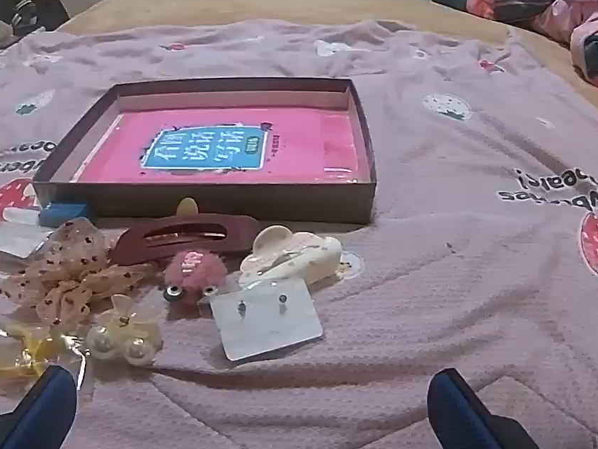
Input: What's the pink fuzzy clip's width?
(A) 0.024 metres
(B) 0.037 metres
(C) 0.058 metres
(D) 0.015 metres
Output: (B) 0.037 metres
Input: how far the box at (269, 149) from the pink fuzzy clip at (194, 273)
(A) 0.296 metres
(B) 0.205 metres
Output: (B) 0.205 metres
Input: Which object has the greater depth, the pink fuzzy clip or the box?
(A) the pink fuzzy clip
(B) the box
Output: (B) the box
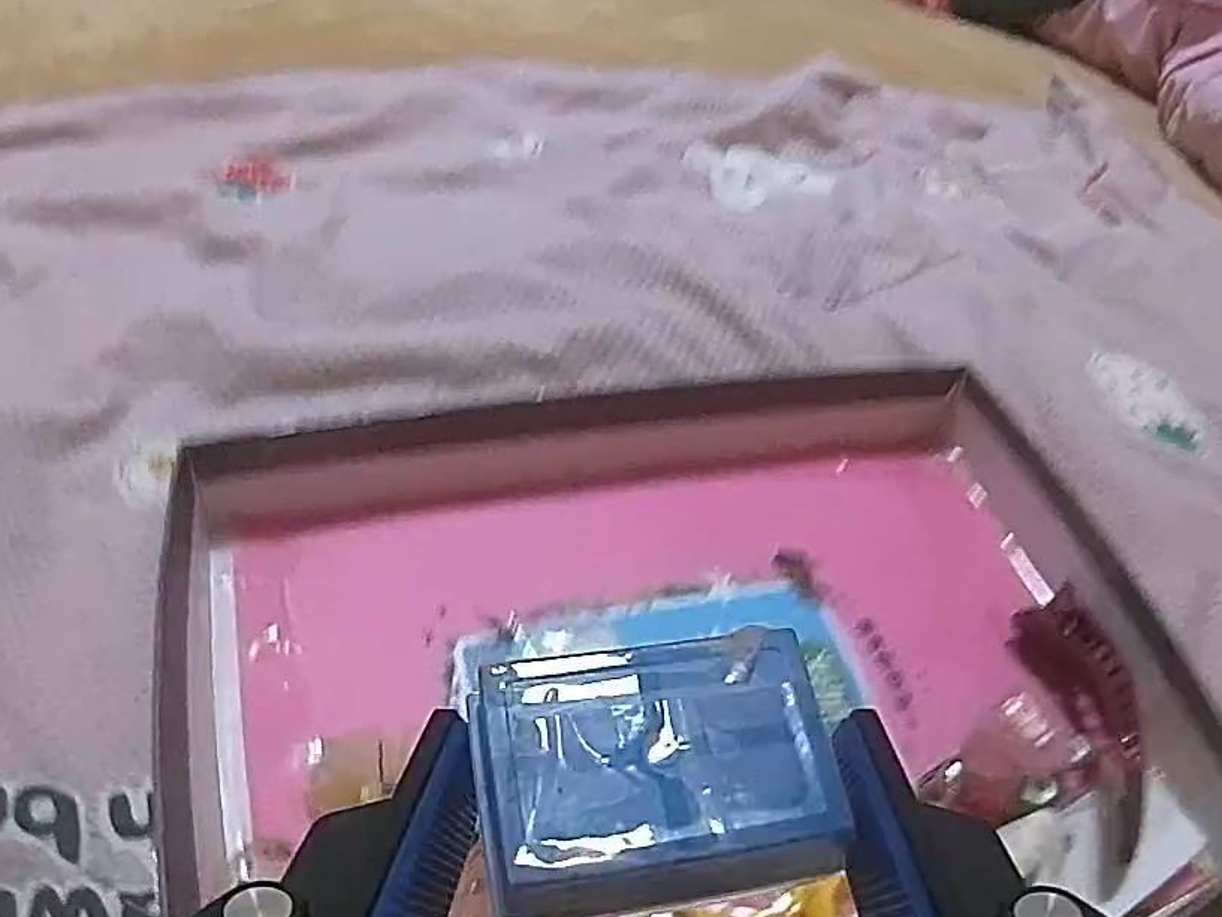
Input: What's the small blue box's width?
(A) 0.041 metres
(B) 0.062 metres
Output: (A) 0.041 metres
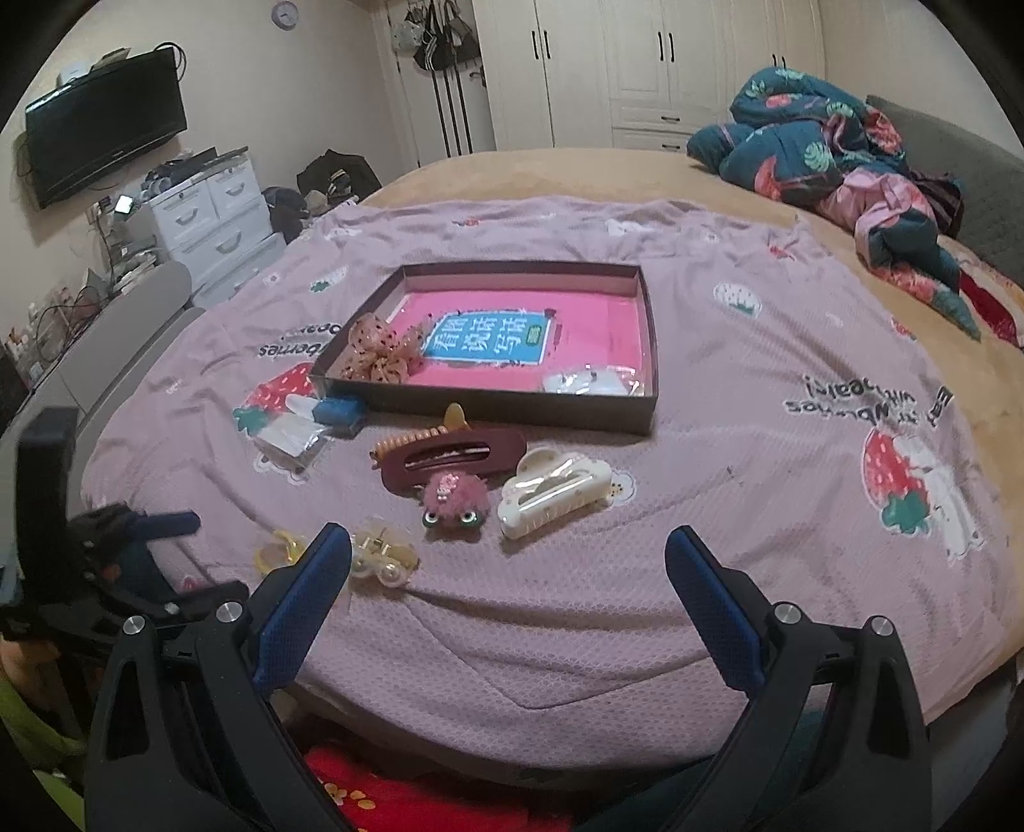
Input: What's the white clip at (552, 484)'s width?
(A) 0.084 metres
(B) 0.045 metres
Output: (B) 0.045 metres
